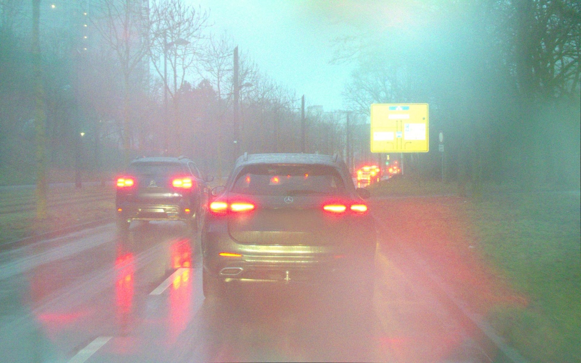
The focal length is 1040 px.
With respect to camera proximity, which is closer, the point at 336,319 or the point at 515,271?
the point at 336,319

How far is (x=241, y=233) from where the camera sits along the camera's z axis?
10126mm

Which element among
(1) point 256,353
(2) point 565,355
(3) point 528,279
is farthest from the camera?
(3) point 528,279

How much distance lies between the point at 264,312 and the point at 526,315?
2.50m

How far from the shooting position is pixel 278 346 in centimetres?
1001

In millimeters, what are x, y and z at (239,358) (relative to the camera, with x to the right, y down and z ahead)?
(-475, 1730, 9986)

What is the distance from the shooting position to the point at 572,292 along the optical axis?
10972mm

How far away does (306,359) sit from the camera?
33.0 feet

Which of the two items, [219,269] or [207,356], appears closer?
[207,356]

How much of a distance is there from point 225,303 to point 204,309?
0.22m

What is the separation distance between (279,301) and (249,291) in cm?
31

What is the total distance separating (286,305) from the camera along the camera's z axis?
10055 millimetres

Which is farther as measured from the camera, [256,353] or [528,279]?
[528,279]

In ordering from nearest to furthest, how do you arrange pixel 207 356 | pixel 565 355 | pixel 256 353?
pixel 565 355 < pixel 207 356 < pixel 256 353

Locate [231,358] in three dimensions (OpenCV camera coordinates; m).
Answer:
(-0.55, 1.73, 9.99)

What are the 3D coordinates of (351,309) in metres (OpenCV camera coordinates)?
(0.61, 1.27, 10.08)

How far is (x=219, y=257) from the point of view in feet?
33.3

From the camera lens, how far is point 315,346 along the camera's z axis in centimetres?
1006

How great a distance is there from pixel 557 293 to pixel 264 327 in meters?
3.16

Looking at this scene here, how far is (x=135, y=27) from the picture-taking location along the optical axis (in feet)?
110

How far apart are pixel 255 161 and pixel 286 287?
126 cm

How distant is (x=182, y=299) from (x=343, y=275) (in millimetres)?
1583

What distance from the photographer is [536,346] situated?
311 inches
